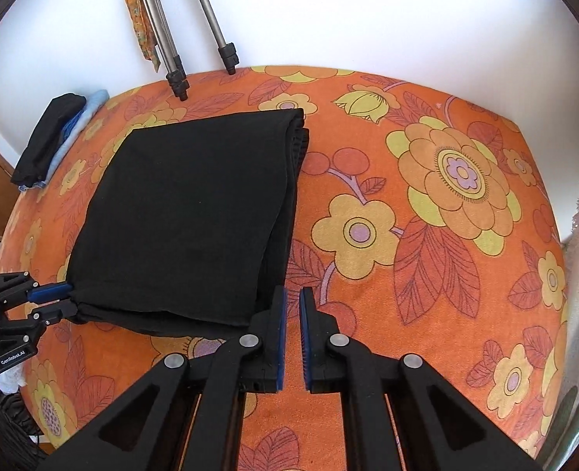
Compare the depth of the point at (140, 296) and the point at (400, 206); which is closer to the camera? the point at (140, 296)
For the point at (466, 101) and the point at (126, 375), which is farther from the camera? the point at (466, 101)
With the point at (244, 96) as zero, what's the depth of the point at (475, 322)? -5.2 inches
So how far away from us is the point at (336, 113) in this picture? 9.3 inches
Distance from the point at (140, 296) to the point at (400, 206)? 8.4 inches
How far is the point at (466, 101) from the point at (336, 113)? 9.1 inches
